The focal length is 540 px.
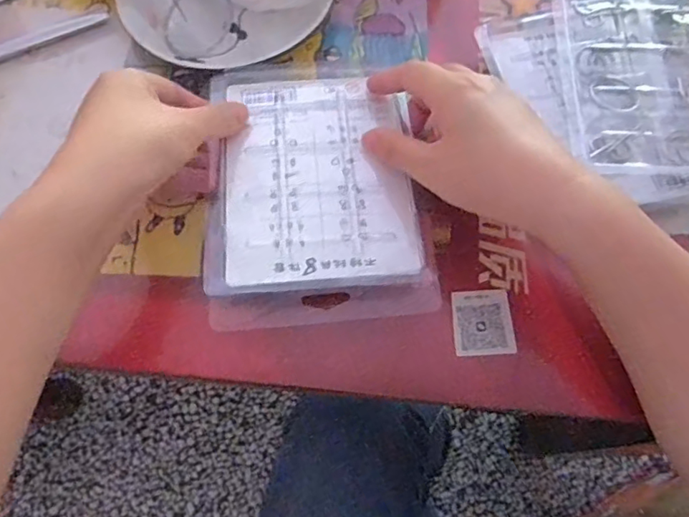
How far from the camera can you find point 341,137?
348 millimetres

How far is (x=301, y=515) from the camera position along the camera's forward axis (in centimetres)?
97.2

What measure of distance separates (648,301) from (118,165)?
267 millimetres

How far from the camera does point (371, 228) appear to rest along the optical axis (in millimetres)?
319

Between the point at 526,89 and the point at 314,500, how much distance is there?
84.6cm

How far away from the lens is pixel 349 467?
39.49 inches

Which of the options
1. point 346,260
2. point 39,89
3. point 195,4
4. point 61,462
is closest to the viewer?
point 346,260

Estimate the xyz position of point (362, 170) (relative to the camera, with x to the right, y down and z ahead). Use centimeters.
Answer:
(1.1, -5.5, 33.6)

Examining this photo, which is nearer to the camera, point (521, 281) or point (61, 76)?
point (521, 281)

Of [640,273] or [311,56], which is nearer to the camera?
[640,273]

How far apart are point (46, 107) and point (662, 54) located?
0.42 meters

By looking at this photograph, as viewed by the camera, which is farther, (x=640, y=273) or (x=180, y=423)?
(x=180, y=423)

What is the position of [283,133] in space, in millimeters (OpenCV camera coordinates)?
(-39, -80, 347)

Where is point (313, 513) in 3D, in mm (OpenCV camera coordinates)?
(-56, 460, 976)

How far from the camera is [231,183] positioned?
0.33 metres

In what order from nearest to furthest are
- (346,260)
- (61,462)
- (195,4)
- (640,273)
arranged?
(640,273), (346,260), (195,4), (61,462)

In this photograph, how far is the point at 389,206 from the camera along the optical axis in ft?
1.06

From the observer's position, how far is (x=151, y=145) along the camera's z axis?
0.28m

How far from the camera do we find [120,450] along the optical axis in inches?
38.73

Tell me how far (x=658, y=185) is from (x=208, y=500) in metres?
0.89

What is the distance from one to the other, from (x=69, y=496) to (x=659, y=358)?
100.6 cm

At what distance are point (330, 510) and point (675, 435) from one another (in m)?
0.82

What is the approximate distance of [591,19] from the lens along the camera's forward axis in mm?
372
